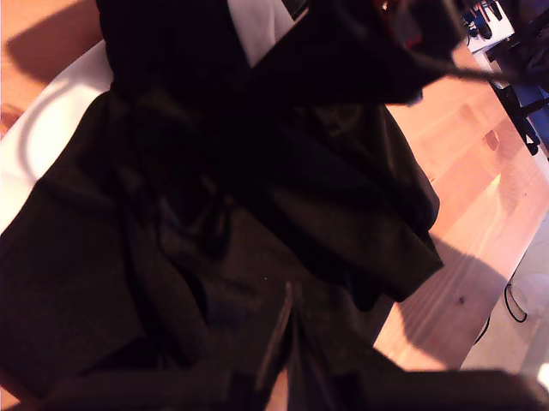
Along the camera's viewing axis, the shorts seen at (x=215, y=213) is 23 cm out.
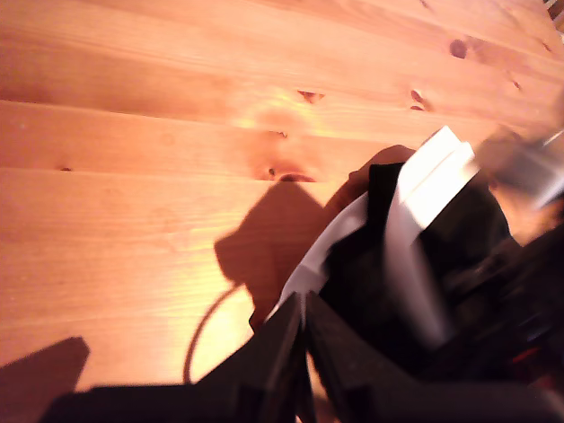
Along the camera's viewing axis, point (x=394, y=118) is 44 cm out.
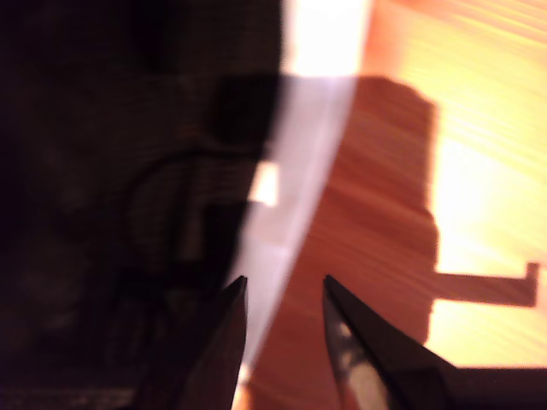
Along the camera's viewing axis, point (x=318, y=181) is 19 cm out.
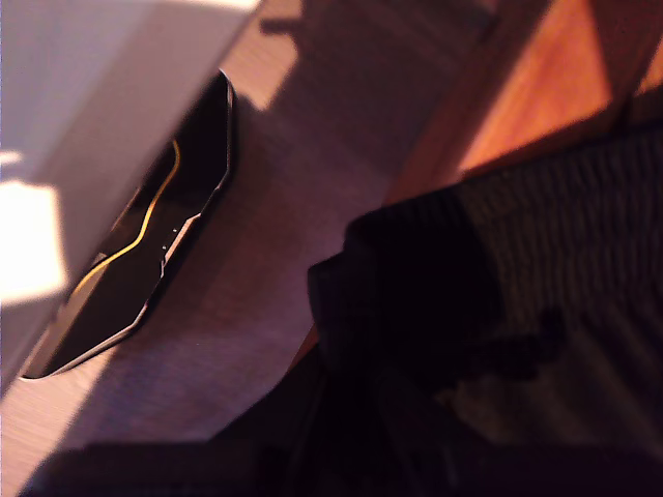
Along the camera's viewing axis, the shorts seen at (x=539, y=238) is 15 cm out.
